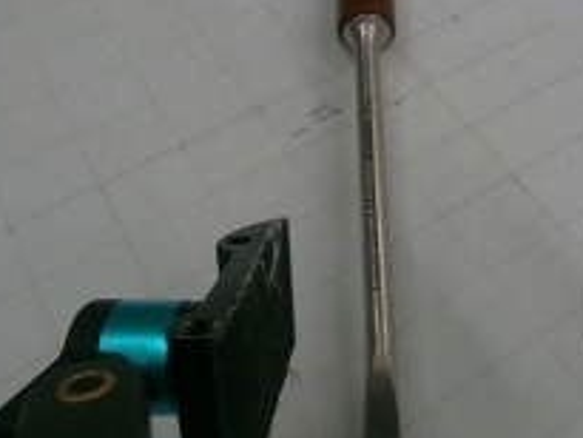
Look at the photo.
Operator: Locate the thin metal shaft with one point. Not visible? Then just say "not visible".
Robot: <373, 186>
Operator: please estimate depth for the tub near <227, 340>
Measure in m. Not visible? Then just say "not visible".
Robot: not visible
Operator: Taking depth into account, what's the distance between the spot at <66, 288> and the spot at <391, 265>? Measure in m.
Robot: The spot at <66, 288> and the spot at <391, 265> sit about 0.080 m from each other.
